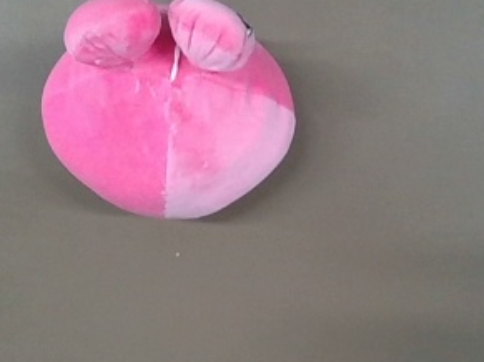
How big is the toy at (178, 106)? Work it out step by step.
Physical span ≈ 18.4 cm
Edges: (42, 103), (293, 109)
Apparent span = sqrt((293 - 42)^2 + (109 - 103)^2) = 251 px
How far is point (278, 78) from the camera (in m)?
0.474
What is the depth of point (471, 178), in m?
0.559
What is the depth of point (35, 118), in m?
0.556
